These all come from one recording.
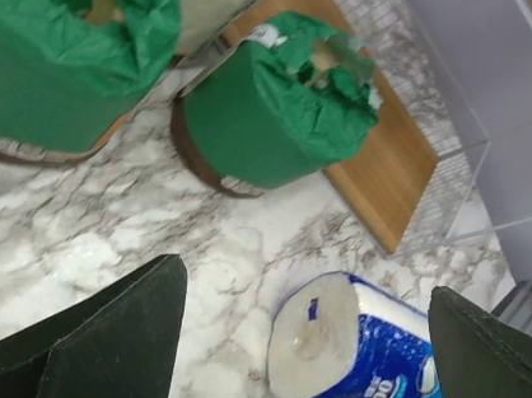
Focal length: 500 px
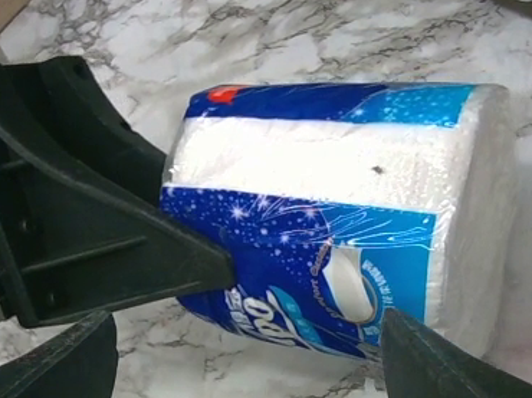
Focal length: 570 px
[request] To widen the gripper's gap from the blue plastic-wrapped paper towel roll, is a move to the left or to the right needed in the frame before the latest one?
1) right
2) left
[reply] 2) left
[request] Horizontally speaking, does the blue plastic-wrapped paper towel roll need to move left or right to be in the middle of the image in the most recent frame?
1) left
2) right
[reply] 1) left
